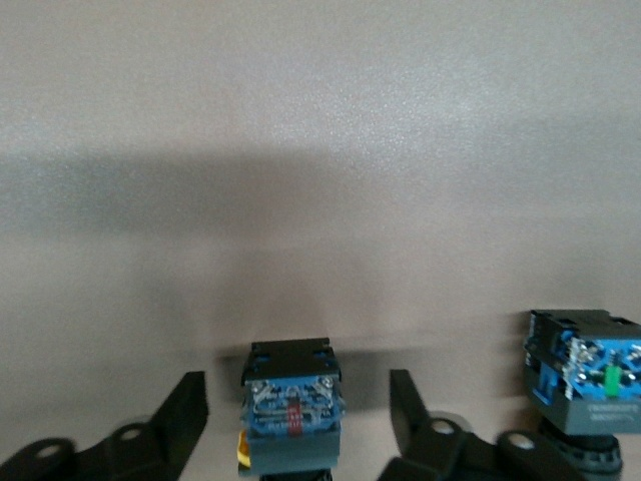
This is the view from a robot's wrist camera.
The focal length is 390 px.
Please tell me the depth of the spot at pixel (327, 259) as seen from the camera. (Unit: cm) ~14.7 cm
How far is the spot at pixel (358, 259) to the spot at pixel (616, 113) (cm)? ~10.9 cm
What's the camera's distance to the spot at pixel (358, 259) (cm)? ~14.8 cm
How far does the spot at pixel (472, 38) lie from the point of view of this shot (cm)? ~13.2 cm
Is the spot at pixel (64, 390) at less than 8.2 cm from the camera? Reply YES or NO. NO
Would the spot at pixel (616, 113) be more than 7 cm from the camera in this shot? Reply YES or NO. YES
